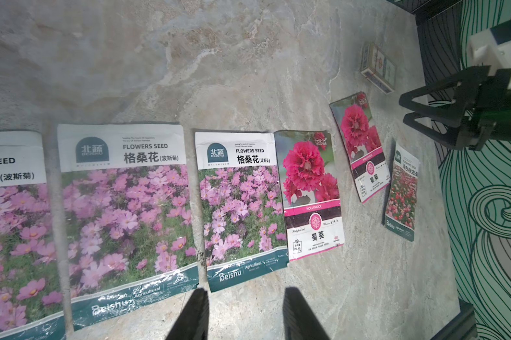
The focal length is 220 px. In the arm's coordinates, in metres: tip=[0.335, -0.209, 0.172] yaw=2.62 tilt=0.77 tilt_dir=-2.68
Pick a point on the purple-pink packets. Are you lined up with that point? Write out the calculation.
Purple-pink packets: at (126, 223)
Spot straight below the gripper: (175, 241)
Gap right in the picture: about -0.048 m
Gap up in the picture: about 0.020 m
Picture right, in the arm's axes = (cos(yaw), sin(yaw)) = (cos(2.62), sin(2.62)) = (-0.867, 0.498)
Picture up, in the arm's axes = (-sin(yaw), cos(yaw)) = (-0.498, -0.867)
Move = gap right * picture right + gap up * picture up = -0.048 * (-0.867, 0.498) + 0.020 * (-0.498, -0.867) = (0.032, -0.041) m
New position = tip + move = (0.335, -0.209) + (0.032, -0.041) = (0.367, -0.250) m
Distance to move = sqrt(0.032^2 + (-0.041)^2) = 0.052 m
Lined up (within 0.02 m)? 0.052 >= 0.02, so no
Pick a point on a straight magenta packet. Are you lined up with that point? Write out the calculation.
Straight magenta packet: at (309, 193)
Spot straight below the gripper: (175, 241)
Gap right in the picture: about 0.191 m
Gap up in the picture: about 0.052 m
Picture right, in the arm's axes = (cos(yaw), sin(yaw)) = (cos(2.62), sin(2.62)) = (-0.867, 0.498)
Picture up, in the arm's axes = (-sin(yaw), cos(yaw)) = (-0.498, -0.867)
Move = gap right * picture right + gap up * picture up = 0.191 * (-0.867, 0.498) + 0.052 * (-0.498, -0.867) = (-0.191, 0.050) m
New position = tip + move = (0.335, -0.209) + (-0.191, 0.050) = (0.144, -0.159) m
Distance to move = sqrt((-0.191)^2 + 0.050^2) = 0.197 m
Lined up (within 0.02 m)? 0.197 >= 0.02, so no
